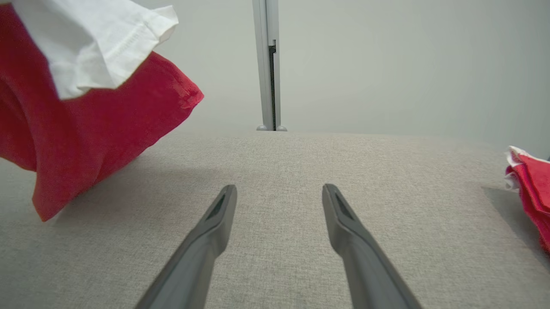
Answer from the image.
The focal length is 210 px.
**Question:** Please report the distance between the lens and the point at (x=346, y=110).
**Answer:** Roughly 0.703 m.

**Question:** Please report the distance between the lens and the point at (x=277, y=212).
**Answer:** Roughly 0.221 m.

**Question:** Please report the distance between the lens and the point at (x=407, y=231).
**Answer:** Roughly 0.198 m.

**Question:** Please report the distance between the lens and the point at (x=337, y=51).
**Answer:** Roughly 0.612 m.

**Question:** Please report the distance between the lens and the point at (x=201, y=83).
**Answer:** Roughly 0.709 m.

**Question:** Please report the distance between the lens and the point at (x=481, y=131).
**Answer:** Roughly 0.673 m.

